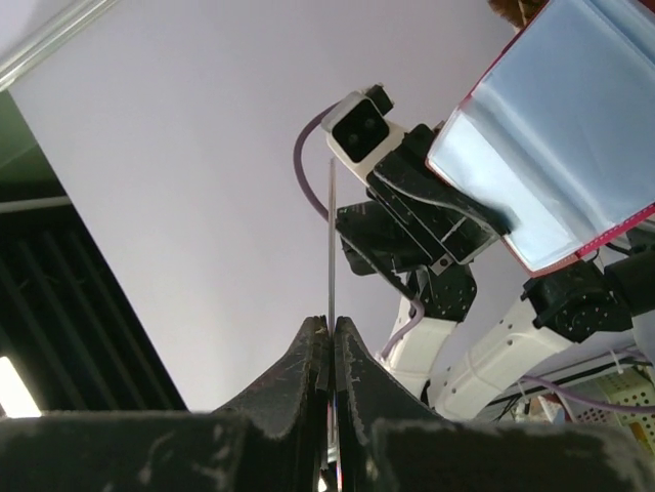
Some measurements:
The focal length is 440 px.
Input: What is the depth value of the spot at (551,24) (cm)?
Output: 18.7 centimeters
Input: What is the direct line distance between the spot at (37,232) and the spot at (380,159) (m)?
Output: 3.644 meters
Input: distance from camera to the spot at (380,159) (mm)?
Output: 363 millimeters
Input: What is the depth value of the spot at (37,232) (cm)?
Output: 329.7 centimeters
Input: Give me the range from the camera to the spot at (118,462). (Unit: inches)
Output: 1.2 inches
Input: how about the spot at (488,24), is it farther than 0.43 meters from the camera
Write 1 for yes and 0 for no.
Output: 1
